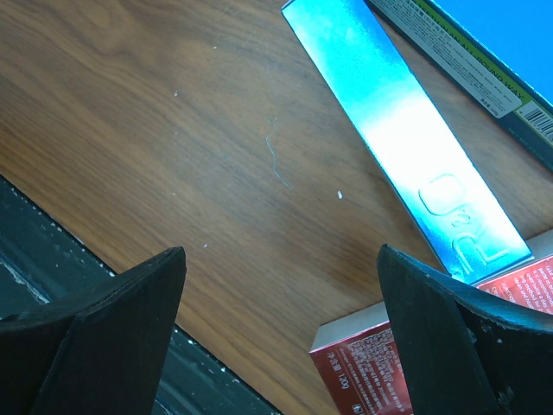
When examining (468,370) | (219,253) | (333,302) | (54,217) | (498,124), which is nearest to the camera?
(468,370)

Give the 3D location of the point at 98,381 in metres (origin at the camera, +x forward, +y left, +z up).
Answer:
(0.082, 0.045, -0.041)

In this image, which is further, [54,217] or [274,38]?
[54,217]

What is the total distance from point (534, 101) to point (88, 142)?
0.319 metres

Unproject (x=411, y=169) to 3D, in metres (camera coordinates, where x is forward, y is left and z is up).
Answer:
(0.180, -0.068, 0.023)

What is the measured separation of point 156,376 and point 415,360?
0.286 feet

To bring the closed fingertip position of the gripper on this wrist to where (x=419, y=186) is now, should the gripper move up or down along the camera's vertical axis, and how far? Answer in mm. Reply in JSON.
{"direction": "up", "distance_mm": 32}

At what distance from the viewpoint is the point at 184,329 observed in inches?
10.84

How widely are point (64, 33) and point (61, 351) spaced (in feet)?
1.062

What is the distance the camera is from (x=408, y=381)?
113 millimetres

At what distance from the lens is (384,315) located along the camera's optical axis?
20.5cm

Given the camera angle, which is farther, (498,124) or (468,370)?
(498,124)

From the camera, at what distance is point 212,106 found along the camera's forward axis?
25.9cm

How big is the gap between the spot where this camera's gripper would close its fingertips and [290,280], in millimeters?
106

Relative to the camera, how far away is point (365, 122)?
184 mm

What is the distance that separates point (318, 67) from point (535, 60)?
0.106 metres

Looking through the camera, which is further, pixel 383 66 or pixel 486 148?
pixel 486 148

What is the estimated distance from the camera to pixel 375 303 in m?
0.235

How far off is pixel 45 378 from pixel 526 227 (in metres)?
0.245

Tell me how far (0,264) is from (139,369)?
305 millimetres

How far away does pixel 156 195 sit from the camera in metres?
0.276

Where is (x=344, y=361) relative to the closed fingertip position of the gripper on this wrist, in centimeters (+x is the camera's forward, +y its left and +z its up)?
(5.1, -3.8, -7.1)

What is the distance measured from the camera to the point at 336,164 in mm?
238

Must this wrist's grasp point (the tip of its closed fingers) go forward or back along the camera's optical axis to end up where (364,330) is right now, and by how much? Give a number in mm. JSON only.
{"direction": "forward", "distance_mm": 48}

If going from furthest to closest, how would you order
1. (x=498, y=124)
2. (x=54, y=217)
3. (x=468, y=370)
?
(x=54, y=217) → (x=498, y=124) → (x=468, y=370)

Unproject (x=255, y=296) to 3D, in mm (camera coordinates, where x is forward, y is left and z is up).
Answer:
(258, 21, -63)

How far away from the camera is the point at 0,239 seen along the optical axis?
31.7 centimetres
